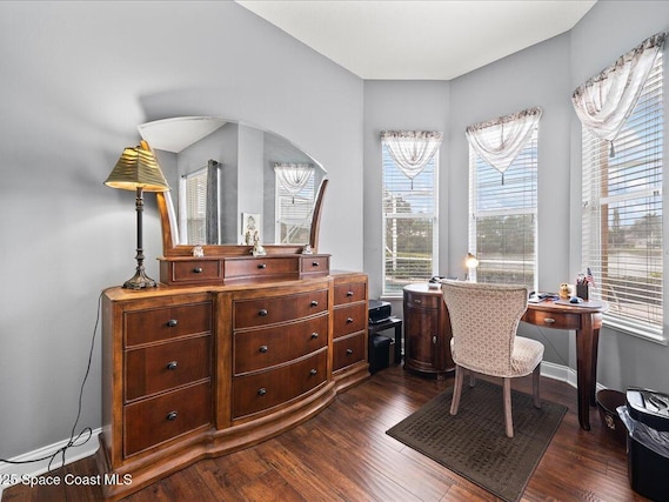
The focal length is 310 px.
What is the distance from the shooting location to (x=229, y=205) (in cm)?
243

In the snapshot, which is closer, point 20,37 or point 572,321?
point 20,37

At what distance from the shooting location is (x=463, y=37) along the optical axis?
2903 millimetres

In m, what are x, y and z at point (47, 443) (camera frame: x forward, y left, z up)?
(1.87, 1.65, -1.11)

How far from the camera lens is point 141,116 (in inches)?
84.8

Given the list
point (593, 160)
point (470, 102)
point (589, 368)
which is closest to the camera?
point (589, 368)

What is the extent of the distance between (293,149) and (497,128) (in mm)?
2203

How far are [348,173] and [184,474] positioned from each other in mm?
3005

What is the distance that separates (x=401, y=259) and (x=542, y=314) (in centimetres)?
174

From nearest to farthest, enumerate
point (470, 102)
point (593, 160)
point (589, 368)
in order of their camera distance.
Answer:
point (589, 368) → point (593, 160) → point (470, 102)

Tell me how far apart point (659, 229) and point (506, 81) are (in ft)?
6.87

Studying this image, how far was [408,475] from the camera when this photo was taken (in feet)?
5.66

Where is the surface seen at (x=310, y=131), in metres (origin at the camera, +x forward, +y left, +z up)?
(3.22, 0.23, 1.24)

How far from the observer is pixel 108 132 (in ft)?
6.67

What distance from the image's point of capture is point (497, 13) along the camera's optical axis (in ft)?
8.49

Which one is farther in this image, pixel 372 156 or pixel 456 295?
pixel 372 156

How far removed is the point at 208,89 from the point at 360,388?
279cm

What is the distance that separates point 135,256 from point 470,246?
322 centimetres

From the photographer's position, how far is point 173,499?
160 centimetres

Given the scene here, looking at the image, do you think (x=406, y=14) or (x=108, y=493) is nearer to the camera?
(x=108, y=493)

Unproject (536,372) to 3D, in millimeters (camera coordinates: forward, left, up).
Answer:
(2339, -1575, -940)

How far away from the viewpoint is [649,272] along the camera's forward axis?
212 cm

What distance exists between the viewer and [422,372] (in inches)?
116
